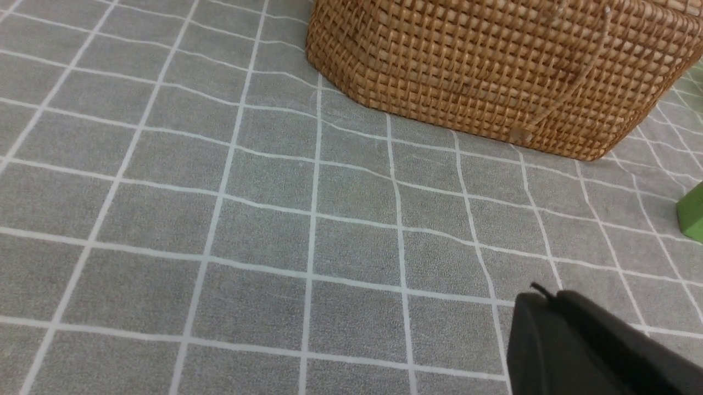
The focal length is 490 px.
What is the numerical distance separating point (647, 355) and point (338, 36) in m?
0.280

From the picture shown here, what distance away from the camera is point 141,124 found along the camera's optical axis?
27.5cm

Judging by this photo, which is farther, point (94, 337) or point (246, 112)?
point (246, 112)

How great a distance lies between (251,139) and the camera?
29.2 cm

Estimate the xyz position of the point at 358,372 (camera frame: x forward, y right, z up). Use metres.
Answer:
(0.212, 0.002, -0.072)

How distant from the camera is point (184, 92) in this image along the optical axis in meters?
0.304

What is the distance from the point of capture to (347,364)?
213 mm

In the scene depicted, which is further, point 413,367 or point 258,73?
point 258,73

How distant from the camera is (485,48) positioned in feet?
0.973

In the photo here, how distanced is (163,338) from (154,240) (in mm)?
49

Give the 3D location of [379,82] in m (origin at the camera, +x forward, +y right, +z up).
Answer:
(0.316, 0.016, 0.078)

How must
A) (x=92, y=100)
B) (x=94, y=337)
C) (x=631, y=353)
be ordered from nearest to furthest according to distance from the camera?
(x=631, y=353) → (x=94, y=337) → (x=92, y=100)

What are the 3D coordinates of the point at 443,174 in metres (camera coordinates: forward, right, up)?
(0.319, 0.057, 0.019)

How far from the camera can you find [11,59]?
280 mm

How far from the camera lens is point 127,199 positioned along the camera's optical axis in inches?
9.37

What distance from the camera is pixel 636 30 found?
29.1 cm

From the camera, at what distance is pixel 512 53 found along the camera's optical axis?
0.300m

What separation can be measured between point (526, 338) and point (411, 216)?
0.183 meters

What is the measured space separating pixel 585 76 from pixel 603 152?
8.1 cm

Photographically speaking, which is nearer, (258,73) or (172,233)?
(172,233)

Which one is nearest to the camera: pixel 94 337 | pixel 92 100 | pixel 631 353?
pixel 631 353

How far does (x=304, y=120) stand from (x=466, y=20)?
11.4cm

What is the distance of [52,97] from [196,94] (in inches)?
2.99
